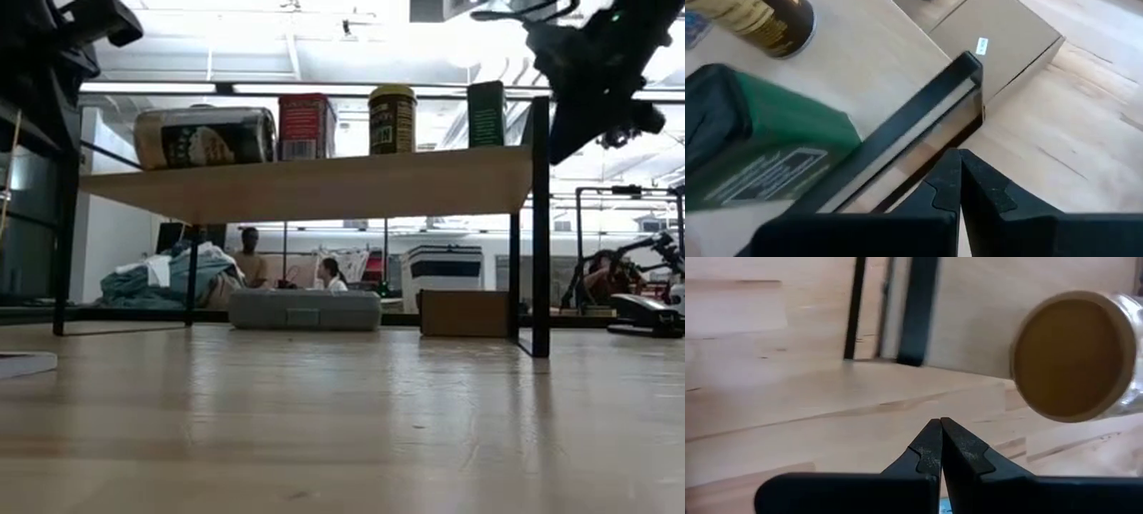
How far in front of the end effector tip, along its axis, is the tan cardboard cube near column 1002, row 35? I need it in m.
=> Roughly 0.170 metres
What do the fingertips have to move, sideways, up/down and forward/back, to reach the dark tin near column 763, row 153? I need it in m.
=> Left 0.080 metres, up 0.005 metres, back 0.005 metres
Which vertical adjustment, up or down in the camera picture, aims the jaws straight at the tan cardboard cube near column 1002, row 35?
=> Up
